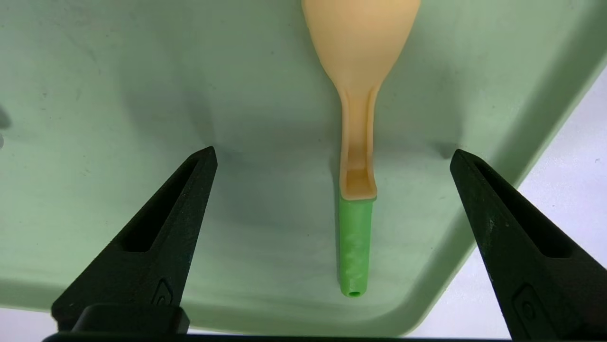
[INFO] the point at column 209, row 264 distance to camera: 16.4 cm.
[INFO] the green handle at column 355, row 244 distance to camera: 14.4 cm.
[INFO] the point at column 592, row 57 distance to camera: 10.6 cm.
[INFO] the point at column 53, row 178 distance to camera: 13.4 cm.
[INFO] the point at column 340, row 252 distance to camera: 15.1 cm.
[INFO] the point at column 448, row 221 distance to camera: 15.0 cm.
